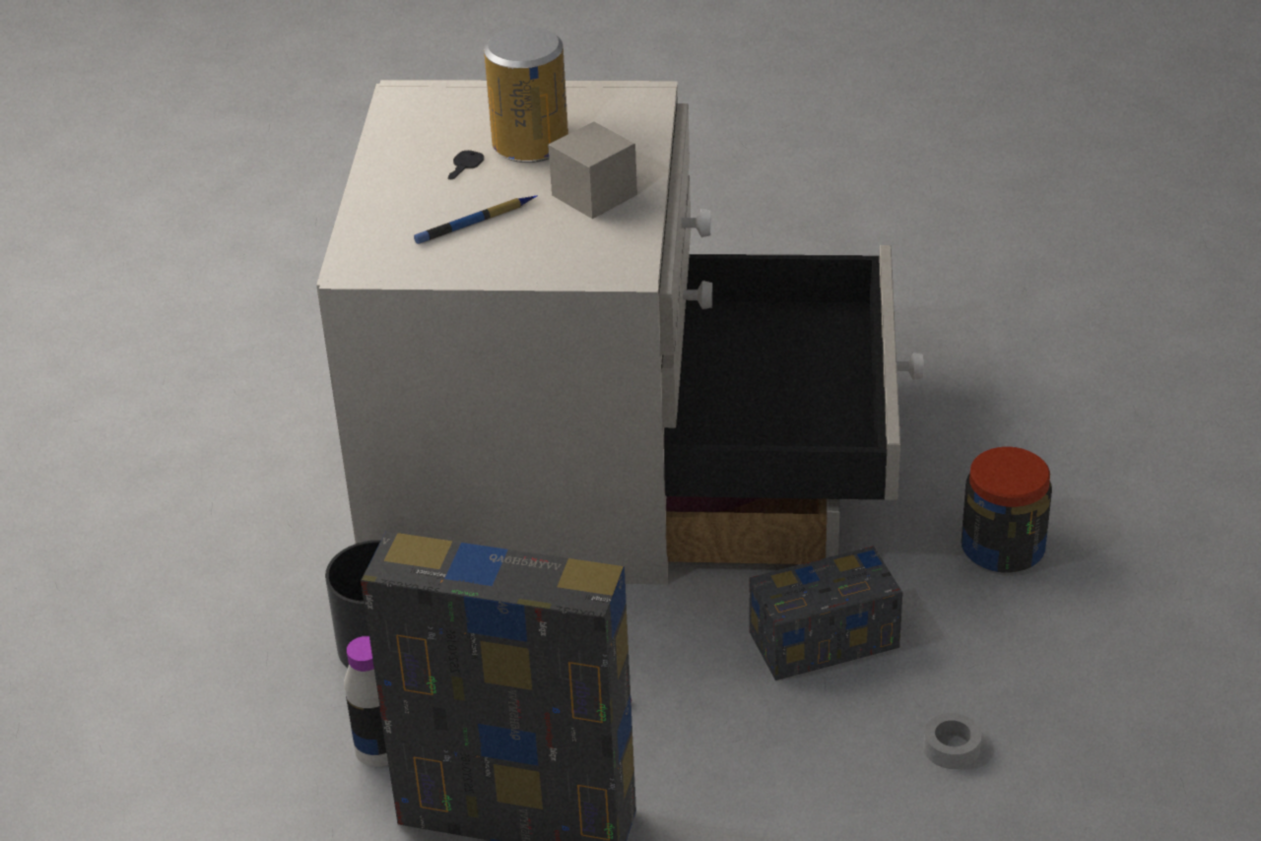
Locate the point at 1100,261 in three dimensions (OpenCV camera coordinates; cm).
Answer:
(54.2, -18.3, 256.3)

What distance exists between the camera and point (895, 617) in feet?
6.757

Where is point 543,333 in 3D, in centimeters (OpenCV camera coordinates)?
(-7.8, -7.8, 198.2)

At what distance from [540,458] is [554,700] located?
0.345 metres

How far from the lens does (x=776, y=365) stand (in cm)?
226.8

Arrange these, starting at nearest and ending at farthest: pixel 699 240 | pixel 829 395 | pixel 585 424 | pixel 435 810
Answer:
pixel 435 810
pixel 585 424
pixel 829 395
pixel 699 240

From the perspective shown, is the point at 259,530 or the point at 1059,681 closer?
the point at 1059,681

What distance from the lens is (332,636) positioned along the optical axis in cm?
212.5

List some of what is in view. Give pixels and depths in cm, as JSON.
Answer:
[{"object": "bottle", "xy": [365, 704], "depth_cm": 194.4}, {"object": "box", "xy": [825, 613], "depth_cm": 202.5}]

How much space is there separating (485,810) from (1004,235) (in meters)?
1.062

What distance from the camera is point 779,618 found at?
6.626 ft

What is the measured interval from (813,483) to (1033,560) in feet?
0.783

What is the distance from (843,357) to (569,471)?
1.160 ft

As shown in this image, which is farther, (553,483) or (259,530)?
(259,530)

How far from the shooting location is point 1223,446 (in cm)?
229.9

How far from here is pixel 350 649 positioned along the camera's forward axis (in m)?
1.931

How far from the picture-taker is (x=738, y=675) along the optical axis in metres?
2.067

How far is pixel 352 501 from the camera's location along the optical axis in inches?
83.62
